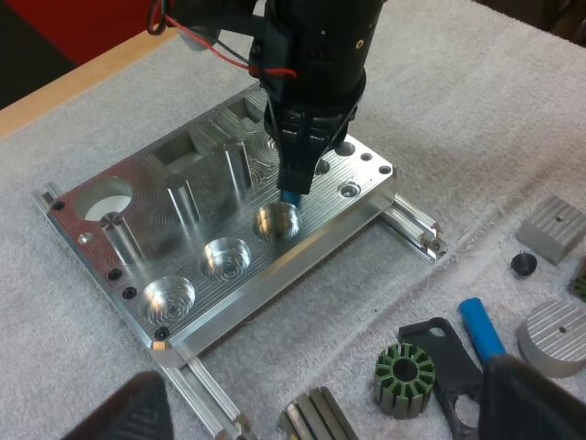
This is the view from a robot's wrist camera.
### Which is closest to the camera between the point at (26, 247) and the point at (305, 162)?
The point at (305, 162).

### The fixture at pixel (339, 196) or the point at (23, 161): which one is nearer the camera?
The fixture at pixel (339, 196).

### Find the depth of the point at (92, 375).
42.2 centimeters.

